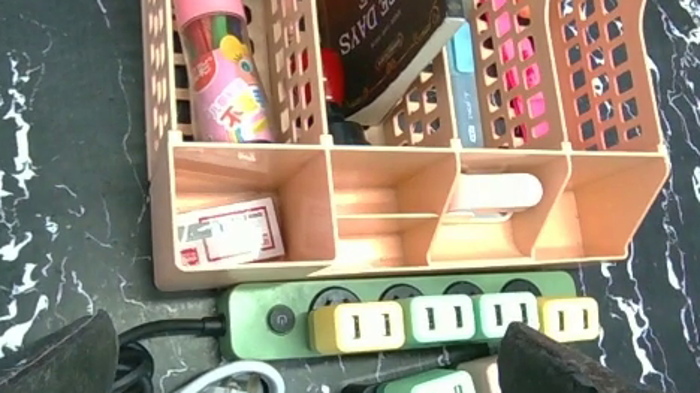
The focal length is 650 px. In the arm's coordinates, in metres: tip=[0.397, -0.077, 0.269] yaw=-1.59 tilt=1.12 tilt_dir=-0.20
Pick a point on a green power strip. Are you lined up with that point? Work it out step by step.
Green power strip: at (268, 310)
Spot straight below the gripper: (158, 361)
Offset right in the image: about 0.057 m
Offset up in the image: about 0.029 m
Image right, in the arm's axes = (cos(yaw), sin(yaw)) = (cos(-1.59), sin(-1.59)) = (-0.019, -1.000)
Image up, in the arm's axes = (-sin(yaw), cos(yaw)) = (1.000, -0.019)
Move = offset right * image right + offset up * image up = 0.057 * (-0.019, -1.000) + 0.029 * (1.000, -0.019) = (0.028, -0.058) m
Goal = tip + move = (0.397, -0.077) + (0.028, -0.058) = (0.425, -0.135) m
Length of the move = sqrt(0.028^2 + (-0.058)^2) = 0.064 m
Lined up (within 0.02 m)? 0.064 >= 0.02, so no
